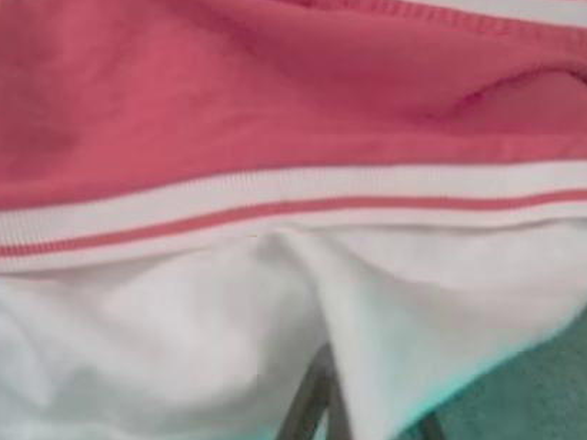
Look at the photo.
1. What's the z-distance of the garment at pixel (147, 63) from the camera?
186 mm
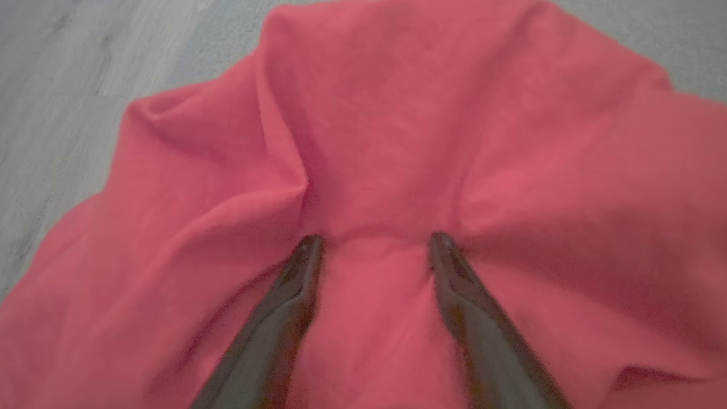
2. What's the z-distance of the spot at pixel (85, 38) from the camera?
751 mm
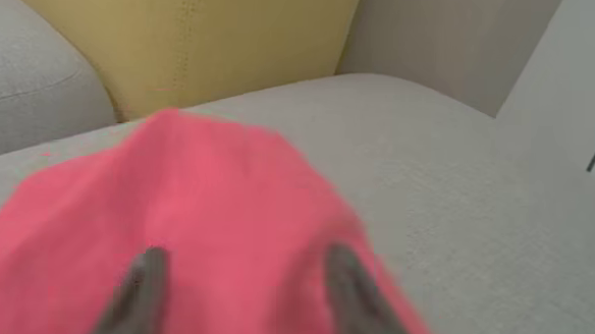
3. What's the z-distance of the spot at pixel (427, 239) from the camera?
346 mm
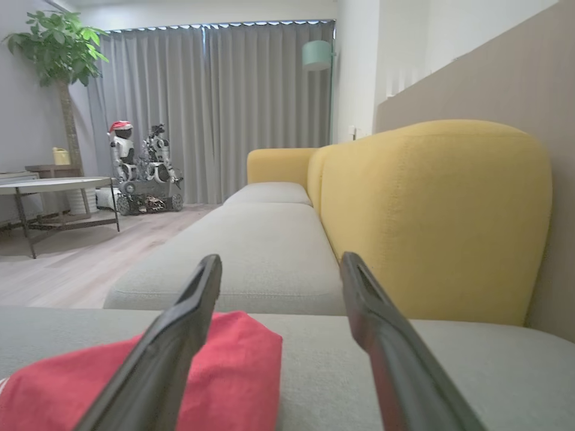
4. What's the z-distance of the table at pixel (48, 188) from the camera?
1771 mm
